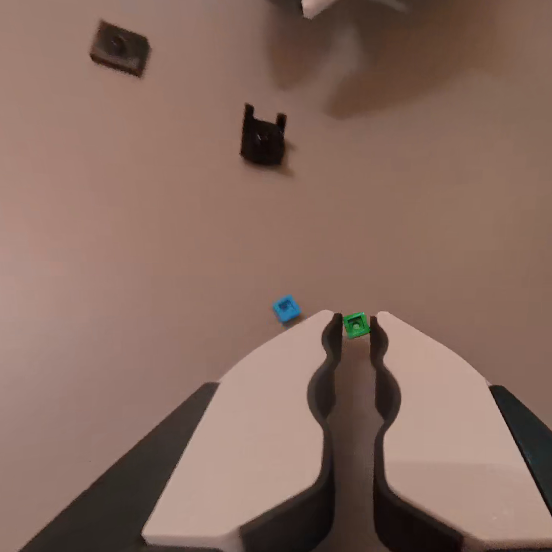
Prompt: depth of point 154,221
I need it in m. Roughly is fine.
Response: Somewhere near 0.16 metres.

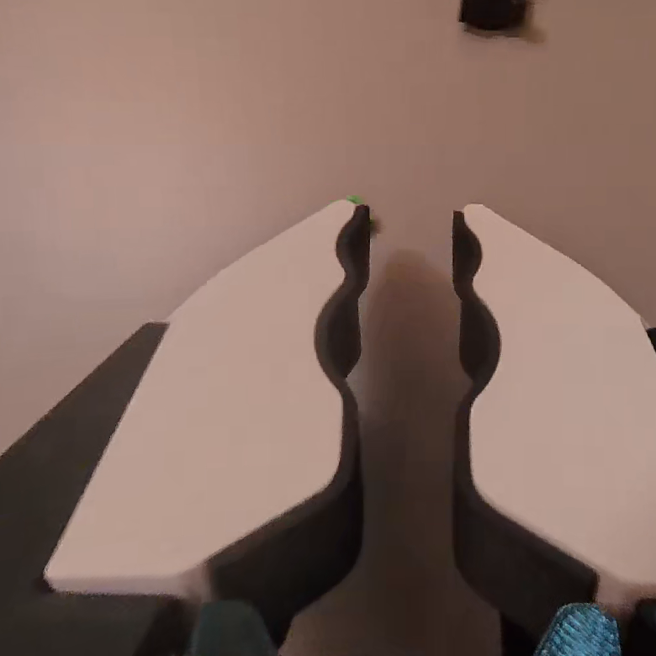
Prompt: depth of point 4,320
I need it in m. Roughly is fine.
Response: Somewhere near 0.17 metres.

